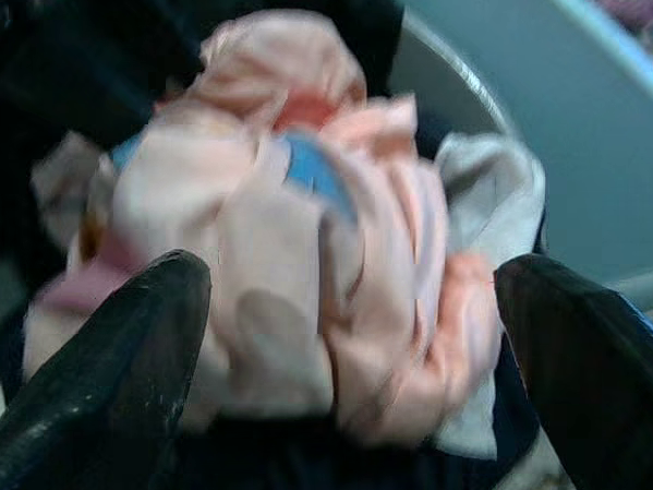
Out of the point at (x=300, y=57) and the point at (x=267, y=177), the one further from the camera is the point at (x=300, y=57).
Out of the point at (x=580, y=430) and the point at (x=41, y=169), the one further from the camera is the point at (x=41, y=169).
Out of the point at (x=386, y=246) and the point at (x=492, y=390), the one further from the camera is the point at (x=492, y=390).
